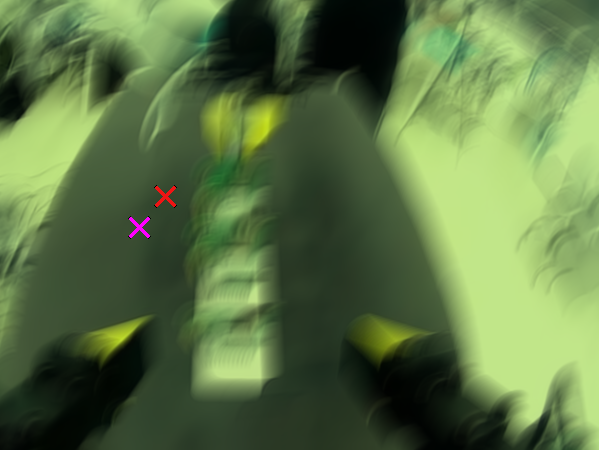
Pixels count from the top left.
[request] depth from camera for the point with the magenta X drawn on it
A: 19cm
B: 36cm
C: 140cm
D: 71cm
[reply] B: 36cm
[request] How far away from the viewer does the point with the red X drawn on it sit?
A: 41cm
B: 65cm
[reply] A: 41cm
